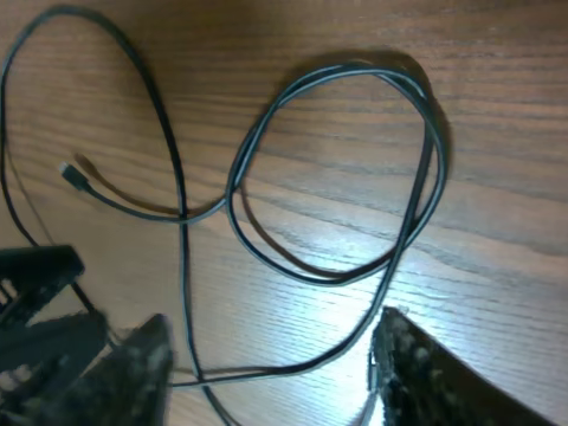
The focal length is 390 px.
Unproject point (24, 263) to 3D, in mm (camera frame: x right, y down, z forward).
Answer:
(-112, 22, 159)

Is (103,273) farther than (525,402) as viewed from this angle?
Yes

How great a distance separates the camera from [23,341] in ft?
0.370

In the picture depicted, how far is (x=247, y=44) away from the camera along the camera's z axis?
22.2 centimetres

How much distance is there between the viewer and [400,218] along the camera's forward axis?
21.2cm

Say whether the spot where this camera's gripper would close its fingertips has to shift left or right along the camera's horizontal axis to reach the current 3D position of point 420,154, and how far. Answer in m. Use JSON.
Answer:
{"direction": "right", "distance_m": 0.075}

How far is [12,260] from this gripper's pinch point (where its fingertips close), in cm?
12.7

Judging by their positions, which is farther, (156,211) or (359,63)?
(156,211)

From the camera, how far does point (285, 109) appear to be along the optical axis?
0.223 m

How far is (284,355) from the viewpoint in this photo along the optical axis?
0.267 metres

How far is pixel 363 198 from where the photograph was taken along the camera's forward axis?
0.712 ft

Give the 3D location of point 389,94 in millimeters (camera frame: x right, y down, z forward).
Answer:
(54, -61, 198)

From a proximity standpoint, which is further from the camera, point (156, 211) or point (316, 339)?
point (156, 211)

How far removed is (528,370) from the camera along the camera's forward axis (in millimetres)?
204

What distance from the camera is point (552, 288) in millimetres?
190

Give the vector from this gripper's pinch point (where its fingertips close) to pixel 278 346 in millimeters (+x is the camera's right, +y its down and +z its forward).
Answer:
(1, 58, 172)

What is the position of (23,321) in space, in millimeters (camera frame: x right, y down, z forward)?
(-118, 49, 167)

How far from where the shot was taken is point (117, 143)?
282mm

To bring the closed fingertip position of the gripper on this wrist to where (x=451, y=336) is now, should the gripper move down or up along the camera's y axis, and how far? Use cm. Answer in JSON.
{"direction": "down", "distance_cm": 3.4}

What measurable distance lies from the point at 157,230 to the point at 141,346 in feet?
0.725

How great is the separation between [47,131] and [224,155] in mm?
176

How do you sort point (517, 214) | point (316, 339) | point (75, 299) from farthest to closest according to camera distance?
point (75, 299) → point (316, 339) → point (517, 214)

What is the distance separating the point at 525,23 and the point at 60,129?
1.043ft

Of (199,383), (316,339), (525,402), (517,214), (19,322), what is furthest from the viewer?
(199,383)

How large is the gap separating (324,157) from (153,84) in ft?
0.427

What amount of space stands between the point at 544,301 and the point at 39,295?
0.787ft

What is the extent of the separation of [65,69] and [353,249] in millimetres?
254
